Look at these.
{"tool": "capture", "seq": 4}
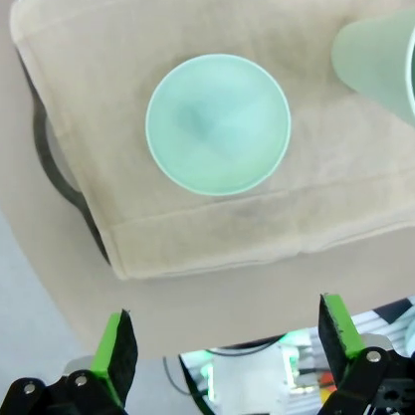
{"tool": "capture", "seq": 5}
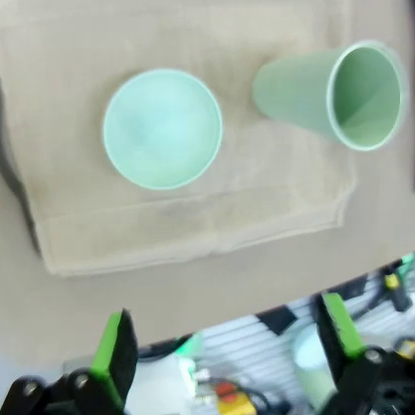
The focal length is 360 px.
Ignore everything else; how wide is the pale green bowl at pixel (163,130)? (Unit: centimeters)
12 centimeters
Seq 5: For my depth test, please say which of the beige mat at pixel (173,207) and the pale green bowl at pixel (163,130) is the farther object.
the beige mat
